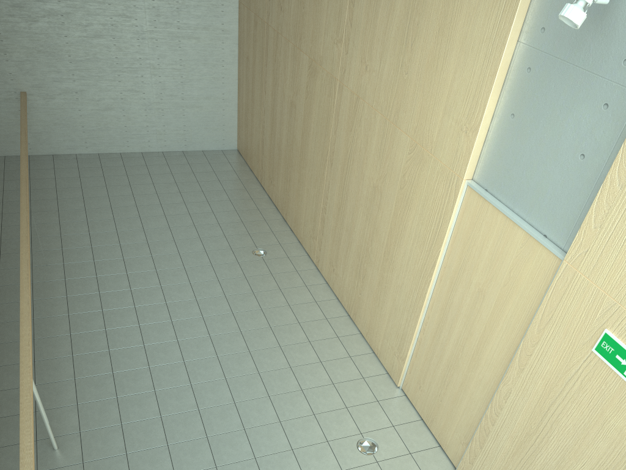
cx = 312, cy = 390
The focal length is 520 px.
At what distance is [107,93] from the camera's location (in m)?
7.55

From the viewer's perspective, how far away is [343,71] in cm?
491

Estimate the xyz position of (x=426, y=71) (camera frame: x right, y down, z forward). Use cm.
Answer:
(82, -231, 378)

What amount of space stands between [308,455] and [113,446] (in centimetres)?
158

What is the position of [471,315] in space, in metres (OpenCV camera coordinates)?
(1.17, -0.56, 3.84)

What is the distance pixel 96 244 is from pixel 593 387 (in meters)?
5.61

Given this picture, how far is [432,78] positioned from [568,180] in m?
1.46

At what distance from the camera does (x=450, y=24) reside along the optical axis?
11.3 ft

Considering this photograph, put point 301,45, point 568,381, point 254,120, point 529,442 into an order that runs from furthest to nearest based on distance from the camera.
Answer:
point 254,120, point 301,45, point 529,442, point 568,381

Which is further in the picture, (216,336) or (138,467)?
(216,336)

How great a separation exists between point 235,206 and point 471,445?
16.4ft

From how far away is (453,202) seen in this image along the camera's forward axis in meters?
3.75

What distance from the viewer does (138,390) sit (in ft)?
15.2

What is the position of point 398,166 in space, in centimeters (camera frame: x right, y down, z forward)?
(72, -187, 433)

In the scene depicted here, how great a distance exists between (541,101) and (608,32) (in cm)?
47

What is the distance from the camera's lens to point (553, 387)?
10.5 ft

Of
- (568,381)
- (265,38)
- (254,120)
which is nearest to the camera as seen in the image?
(568,381)

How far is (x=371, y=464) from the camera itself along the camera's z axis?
4347mm

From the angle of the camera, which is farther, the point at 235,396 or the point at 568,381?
the point at 235,396

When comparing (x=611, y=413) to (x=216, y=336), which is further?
(x=216, y=336)

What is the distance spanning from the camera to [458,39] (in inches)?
134

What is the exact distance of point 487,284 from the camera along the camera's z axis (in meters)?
3.62

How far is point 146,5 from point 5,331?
511 cm
